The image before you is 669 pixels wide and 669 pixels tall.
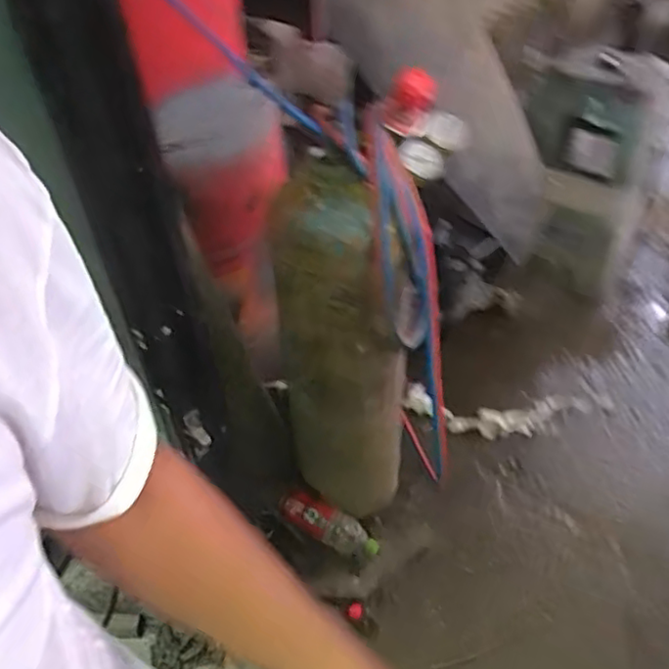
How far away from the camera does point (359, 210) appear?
1038mm

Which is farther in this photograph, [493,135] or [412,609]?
[493,135]

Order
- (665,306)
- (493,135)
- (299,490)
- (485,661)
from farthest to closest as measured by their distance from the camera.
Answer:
(665,306) → (493,135) → (299,490) → (485,661)

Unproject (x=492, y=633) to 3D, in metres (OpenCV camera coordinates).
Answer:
(0.339, 0.642, 1.403)

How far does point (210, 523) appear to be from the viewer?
1.487ft

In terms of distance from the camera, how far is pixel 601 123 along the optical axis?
208.7cm

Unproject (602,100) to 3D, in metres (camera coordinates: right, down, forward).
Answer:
(0.821, -0.716, 1.995)

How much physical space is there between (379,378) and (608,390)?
912 millimetres

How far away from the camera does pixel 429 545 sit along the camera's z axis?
1535 mm

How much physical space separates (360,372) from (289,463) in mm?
438

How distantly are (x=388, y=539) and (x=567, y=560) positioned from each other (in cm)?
41.6

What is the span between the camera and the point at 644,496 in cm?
164.2

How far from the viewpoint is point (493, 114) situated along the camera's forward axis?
1701 millimetres

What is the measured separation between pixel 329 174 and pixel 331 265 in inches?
5.77

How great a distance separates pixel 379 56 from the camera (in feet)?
5.136

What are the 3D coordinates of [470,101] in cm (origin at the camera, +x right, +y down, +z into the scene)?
(34.9, -59.6, 166.7)

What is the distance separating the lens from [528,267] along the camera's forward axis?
210.5 centimetres

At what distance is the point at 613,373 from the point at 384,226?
1117 mm

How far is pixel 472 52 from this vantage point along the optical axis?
1601mm

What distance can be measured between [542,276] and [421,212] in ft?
3.873

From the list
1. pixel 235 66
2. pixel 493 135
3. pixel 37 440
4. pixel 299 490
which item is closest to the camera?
pixel 37 440

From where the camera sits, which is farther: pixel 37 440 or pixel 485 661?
pixel 485 661

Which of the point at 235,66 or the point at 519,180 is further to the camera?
the point at 519,180
